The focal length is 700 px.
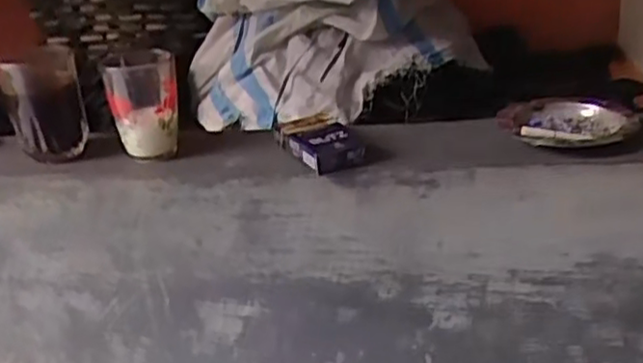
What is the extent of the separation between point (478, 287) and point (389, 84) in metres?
1.23

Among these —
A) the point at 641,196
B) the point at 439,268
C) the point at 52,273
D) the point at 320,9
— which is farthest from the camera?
the point at 320,9

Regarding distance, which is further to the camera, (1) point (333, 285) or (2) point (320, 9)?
(2) point (320, 9)

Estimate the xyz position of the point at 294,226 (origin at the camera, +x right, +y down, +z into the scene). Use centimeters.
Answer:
(-2.4, 4.0, 63.2)

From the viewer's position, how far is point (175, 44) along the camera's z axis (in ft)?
6.99

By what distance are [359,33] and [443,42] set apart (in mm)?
232

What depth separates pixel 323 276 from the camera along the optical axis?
649 mm

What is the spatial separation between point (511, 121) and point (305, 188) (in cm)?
19.3

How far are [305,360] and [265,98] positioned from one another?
4.042ft

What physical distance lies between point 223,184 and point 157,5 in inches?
64.12

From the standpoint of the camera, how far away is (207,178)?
62.2cm

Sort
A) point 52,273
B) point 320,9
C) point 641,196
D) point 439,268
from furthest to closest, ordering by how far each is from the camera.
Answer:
point 320,9
point 52,273
point 439,268
point 641,196

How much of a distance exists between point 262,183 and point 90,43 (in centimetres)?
173.4

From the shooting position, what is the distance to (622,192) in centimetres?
57.1

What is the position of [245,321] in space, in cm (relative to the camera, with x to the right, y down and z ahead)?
(-7.4, 13.6, 68.6)

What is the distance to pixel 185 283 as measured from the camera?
67.8cm

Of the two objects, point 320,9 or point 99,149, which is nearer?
point 99,149

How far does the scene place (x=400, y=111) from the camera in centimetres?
188.3

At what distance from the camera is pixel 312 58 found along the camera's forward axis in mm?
1820

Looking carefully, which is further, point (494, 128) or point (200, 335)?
point (200, 335)

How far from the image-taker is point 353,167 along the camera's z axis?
1.976 feet

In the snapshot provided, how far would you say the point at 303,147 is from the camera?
0.61 metres

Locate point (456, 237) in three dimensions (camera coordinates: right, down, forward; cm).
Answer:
(11.9, 5.0, 61.2)
